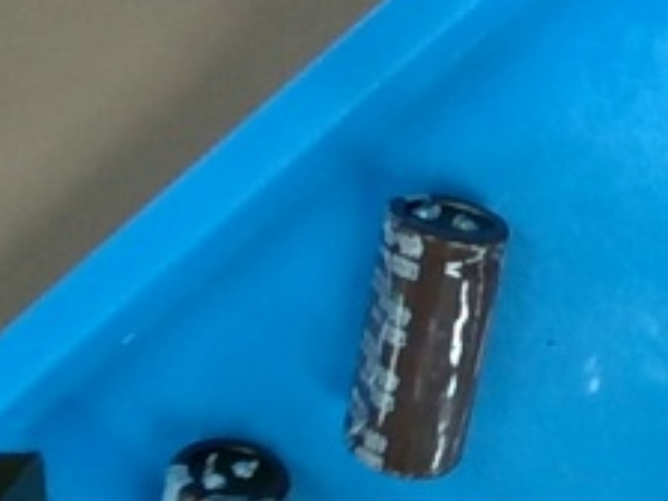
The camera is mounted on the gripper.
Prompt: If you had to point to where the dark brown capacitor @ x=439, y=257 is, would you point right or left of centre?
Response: right

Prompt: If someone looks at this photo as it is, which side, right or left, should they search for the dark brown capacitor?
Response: right

